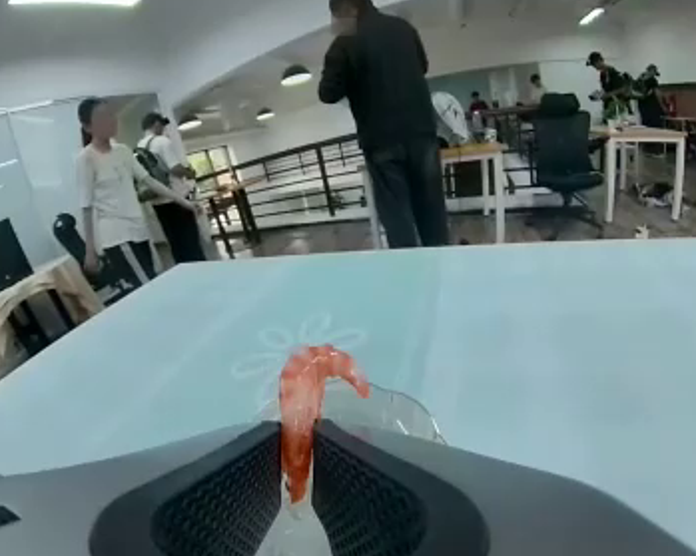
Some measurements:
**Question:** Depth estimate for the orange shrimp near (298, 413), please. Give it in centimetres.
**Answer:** About 10.1 centimetres.

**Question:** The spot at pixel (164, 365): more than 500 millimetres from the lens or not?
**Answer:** No.

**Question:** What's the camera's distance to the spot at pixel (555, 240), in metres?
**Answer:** About 1.995 metres.

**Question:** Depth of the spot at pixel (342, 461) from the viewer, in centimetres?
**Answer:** About 8.6 centimetres.

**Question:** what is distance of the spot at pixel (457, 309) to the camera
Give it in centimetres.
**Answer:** About 34.9 centimetres.

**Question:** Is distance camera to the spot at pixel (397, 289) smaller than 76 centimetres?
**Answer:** Yes.

